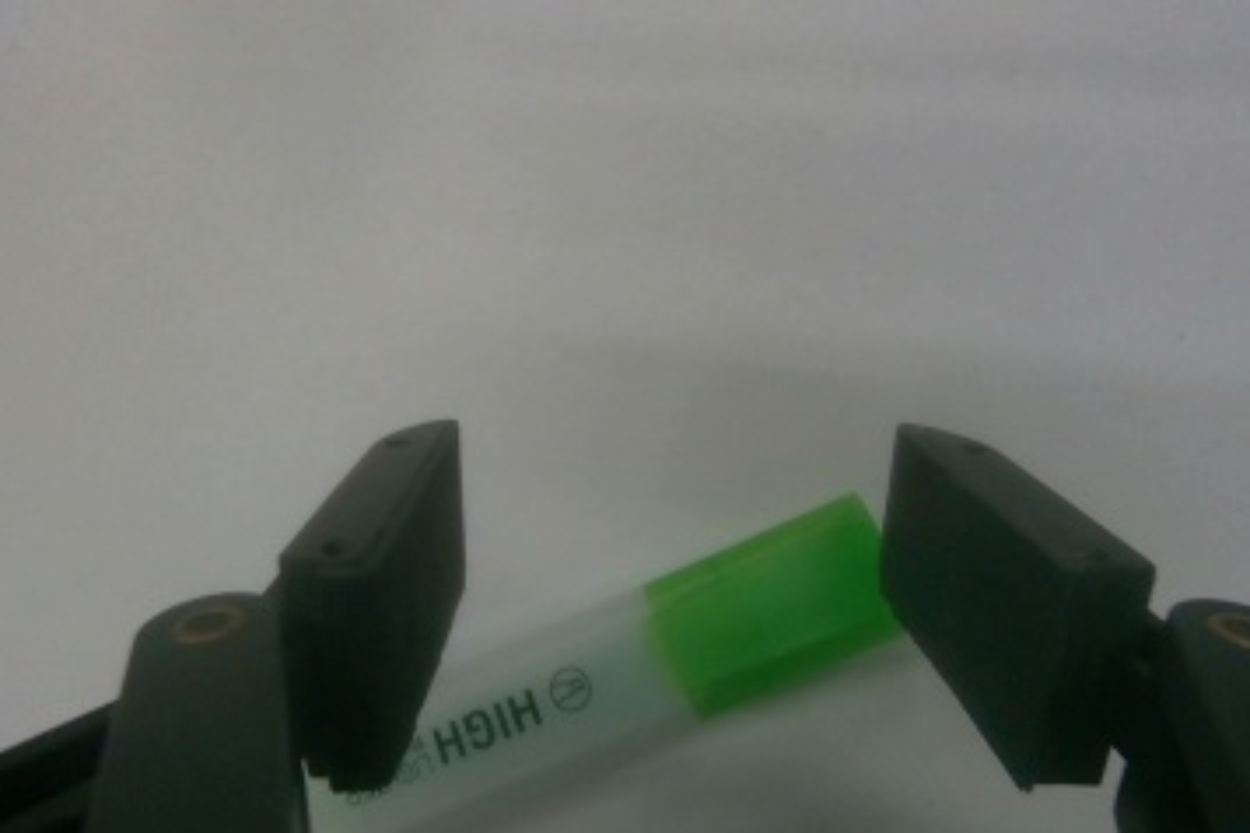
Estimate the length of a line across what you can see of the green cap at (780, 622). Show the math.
Real span ≈ 2.5 cm
Edges: (746, 543), (804, 675)
Span in the image = √((804 − 746)² + (675 − 543)²) = 144 px
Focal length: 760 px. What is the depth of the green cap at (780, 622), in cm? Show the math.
Distance = focal length × real span ÷ span in the image = 760 × 2.5 ÷ 144 = 13.2 cm
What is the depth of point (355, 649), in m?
0.070
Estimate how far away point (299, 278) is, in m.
0.177
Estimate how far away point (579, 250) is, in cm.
16.5
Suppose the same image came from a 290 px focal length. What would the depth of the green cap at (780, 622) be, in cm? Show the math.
Distance = focal length × real span ÷ span in the image = 290 × 2.5 ÷ 144 = 5.0 cm
